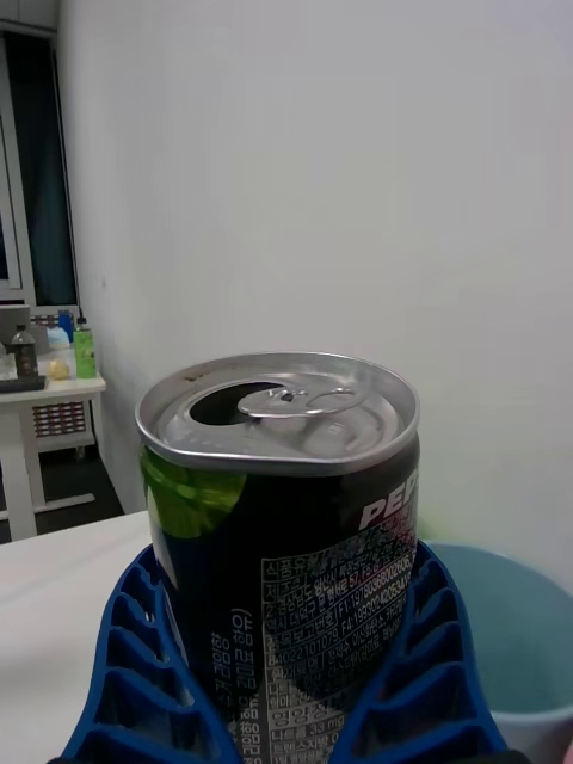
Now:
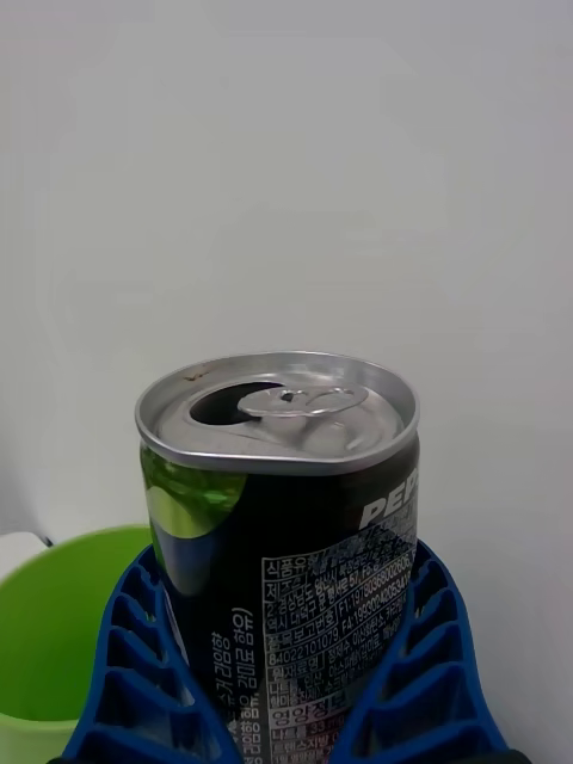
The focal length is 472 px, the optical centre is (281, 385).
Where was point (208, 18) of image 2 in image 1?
[416, 142]
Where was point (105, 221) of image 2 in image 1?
[326, 263]
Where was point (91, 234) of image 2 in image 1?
[314, 272]
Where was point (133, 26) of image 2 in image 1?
[362, 143]
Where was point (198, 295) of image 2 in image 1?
[393, 314]
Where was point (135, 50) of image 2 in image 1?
[362, 157]
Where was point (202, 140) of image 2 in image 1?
[405, 214]
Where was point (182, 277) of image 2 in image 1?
[381, 301]
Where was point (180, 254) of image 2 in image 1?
[382, 286]
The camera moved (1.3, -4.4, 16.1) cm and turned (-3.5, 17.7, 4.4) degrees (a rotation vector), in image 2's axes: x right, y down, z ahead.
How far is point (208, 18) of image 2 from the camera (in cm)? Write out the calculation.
Match in image 1: (416, 142)
Lens distortion: too large to triangulate
Depth ≈ 26.1 cm
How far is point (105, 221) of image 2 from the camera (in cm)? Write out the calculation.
Match in image 1: (326, 263)
Lens distortion: small
Corrected for the turn = (326, 263) rotated by (3.5, -17.7, -4.4) degrees = (167, 231)
Disparity in x = 167 − 105 = 62 px
Pixels from centre = 167 − 281 = -114 px
Depth = (focal length × move right − pixels from centre × move ahead) ÷ disparity = (472 × 1.3 − (-114) × 16.1) ÷ 62 = (613.6 − (-1835.4)) ÷ 62 = 2449 ÷ 62 = 39.5 cm
